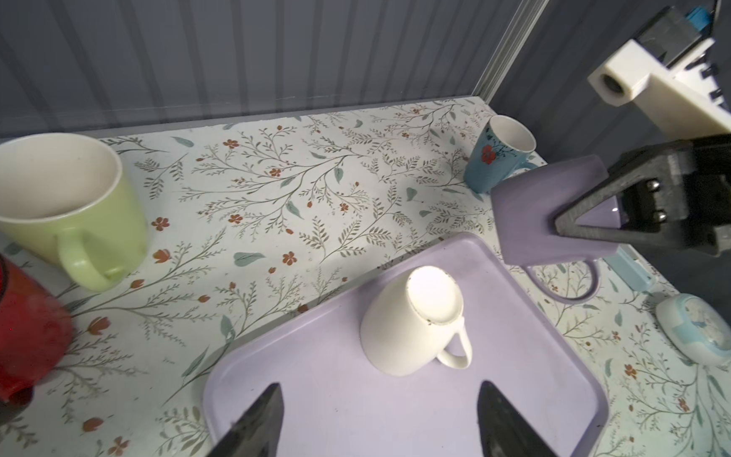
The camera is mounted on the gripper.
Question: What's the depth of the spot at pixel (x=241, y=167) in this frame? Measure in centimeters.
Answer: 39.9 cm from the camera.

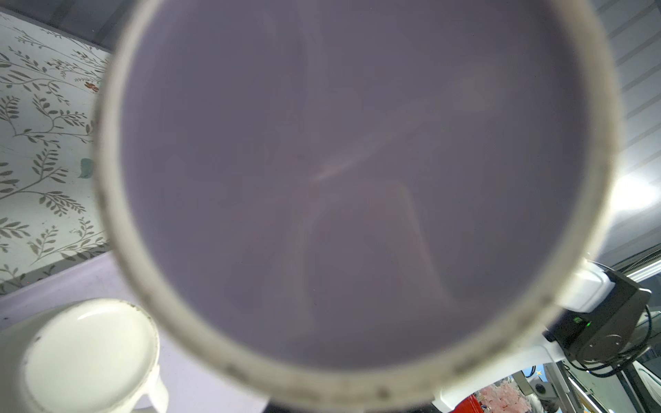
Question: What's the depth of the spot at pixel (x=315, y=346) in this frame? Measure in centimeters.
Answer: 10.6 cm from the camera.

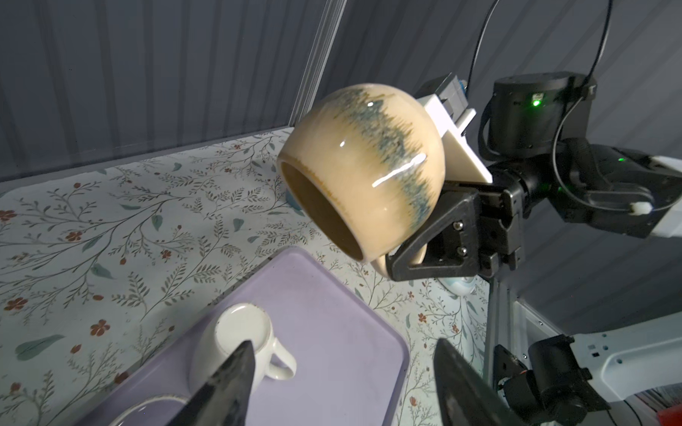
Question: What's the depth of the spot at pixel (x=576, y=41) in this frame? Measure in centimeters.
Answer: 46.0 cm from the camera.

